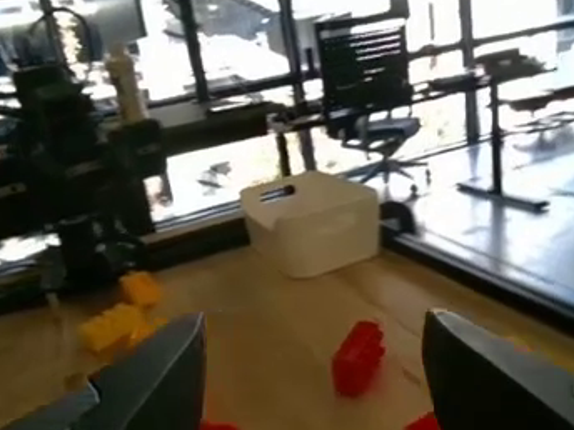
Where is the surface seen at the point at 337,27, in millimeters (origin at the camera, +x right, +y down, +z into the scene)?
(250, -932, 2737)

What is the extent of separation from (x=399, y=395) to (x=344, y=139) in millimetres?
2550

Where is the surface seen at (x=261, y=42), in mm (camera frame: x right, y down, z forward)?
(-152, -993, 3153)

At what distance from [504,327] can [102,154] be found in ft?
1.42

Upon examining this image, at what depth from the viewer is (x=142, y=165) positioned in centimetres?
55.7

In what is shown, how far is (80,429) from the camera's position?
0.06 m

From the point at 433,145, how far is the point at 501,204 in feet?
2.99

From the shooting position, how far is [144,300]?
635 mm

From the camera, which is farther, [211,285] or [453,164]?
[453,164]

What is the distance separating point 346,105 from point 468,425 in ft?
9.27

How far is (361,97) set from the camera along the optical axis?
2845 millimetres

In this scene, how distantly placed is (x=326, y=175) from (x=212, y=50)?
2.47 m

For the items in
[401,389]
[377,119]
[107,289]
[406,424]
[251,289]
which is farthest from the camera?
[377,119]

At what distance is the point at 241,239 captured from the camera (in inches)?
32.07

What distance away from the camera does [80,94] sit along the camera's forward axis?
553 mm

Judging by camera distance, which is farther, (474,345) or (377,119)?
(377,119)

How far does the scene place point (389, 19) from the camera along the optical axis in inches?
110.44

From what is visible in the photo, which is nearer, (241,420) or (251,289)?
(241,420)

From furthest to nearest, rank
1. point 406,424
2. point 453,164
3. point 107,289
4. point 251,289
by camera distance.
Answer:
point 453,164 > point 107,289 > point 251,289 > point 406,424

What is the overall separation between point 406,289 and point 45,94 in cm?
43.2

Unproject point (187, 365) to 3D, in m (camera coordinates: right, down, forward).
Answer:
(-0.016, 0.024, 0.086)

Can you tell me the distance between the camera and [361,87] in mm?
2832

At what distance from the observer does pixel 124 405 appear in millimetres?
65
